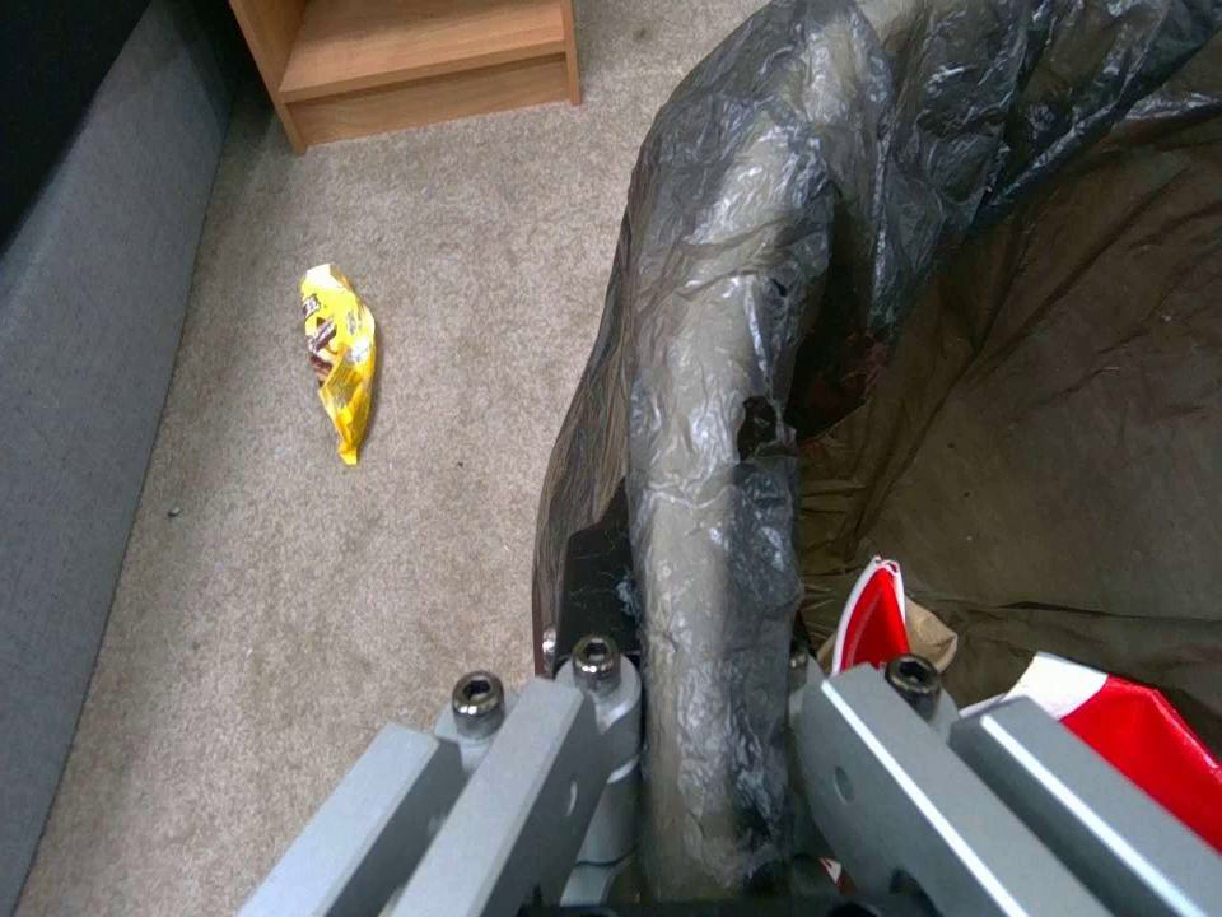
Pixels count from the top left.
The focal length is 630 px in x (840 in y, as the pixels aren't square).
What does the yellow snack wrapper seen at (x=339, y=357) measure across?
2.7 inches
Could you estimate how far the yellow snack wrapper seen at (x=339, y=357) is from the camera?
25.1 inches
